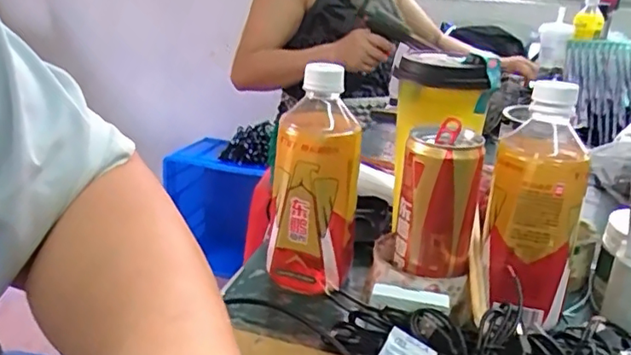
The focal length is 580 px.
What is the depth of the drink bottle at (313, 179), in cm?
47.7
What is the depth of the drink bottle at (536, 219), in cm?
43.1
